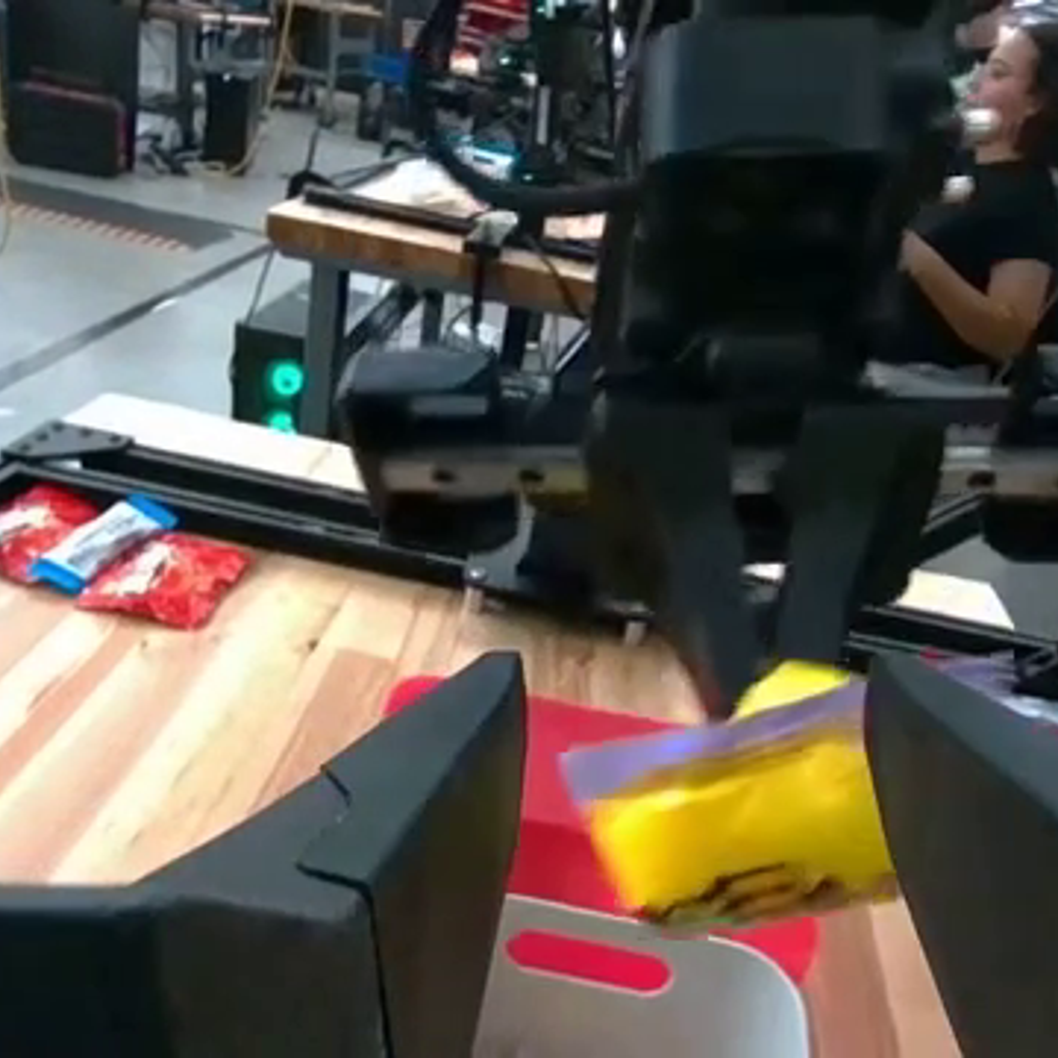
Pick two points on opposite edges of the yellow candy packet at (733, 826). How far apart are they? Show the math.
Real span ≈ 3.1 cm
Endpoints: (712, 726), (754, 925)
Apparent span = sqrt((754 - 712)^2 + (925 - 726)^2) = 203 px
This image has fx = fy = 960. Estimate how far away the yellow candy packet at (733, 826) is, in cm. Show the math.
Depth = focal length * real span / apparent span = 960 * 3.1 / 203 = 14.7 cm
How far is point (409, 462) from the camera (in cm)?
21.7
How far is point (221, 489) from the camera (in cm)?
66.8
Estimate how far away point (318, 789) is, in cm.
7.1
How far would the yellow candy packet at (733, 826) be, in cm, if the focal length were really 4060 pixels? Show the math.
Depth = focal length * real span / apparent span = 4060 * 3.1 / 203 = 62.0 cm
